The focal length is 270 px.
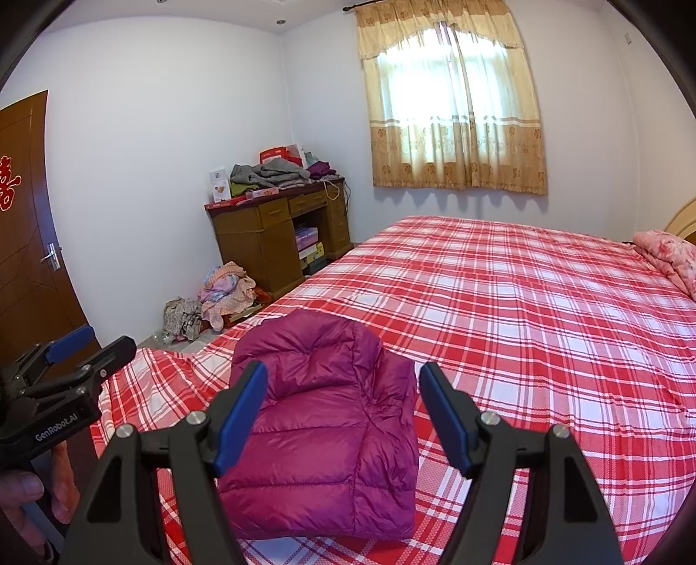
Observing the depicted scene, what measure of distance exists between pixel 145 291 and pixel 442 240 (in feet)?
6.111

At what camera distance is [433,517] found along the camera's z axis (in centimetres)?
18.5

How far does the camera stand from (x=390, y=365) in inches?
13.74

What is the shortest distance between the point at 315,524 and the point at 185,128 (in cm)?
231.1

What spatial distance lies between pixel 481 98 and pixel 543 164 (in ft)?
2.304

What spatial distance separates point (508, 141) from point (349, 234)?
1782 mm

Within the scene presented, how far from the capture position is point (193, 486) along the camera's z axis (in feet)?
0.161

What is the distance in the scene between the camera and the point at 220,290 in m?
1.714

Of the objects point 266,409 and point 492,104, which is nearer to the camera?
point 266,409

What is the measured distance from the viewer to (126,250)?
53.35 inches

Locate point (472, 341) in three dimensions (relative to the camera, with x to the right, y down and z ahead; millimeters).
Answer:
(249, 83, 451)

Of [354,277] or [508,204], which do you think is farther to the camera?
[508,204]

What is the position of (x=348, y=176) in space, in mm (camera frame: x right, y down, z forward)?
(92, -1170, 2402)

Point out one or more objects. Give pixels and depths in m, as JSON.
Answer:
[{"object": "red plaid bed", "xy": [543, 347], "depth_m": 0.386}]

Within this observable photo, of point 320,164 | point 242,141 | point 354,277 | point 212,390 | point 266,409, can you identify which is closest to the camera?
point 266,409

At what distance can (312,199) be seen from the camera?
2089 mm

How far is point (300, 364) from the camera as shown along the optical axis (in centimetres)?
34.0

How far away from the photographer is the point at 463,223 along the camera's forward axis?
1.198 m
